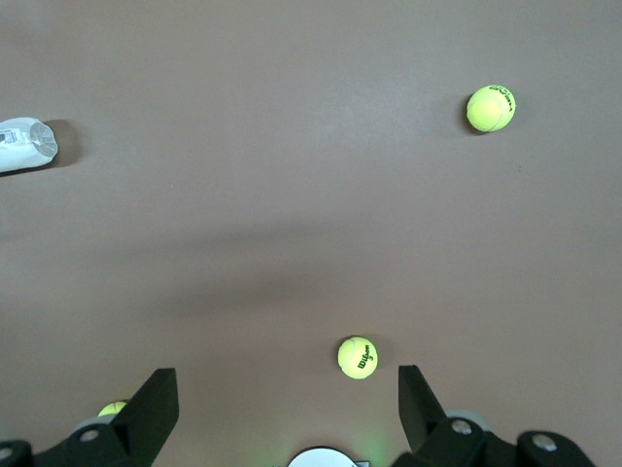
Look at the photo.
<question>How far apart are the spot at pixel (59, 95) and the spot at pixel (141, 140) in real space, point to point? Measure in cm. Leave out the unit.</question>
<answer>15.1</answer>
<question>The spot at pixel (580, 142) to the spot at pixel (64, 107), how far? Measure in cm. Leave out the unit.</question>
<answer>85.0</answer>
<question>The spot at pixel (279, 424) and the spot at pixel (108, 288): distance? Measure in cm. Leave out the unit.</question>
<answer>41.1</answer>
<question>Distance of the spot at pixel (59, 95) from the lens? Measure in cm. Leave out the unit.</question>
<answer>61.7</answer>
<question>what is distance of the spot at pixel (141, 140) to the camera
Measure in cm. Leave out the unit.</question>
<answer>62.6</answer>
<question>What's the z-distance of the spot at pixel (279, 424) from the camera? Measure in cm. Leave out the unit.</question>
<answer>72.3</answer>
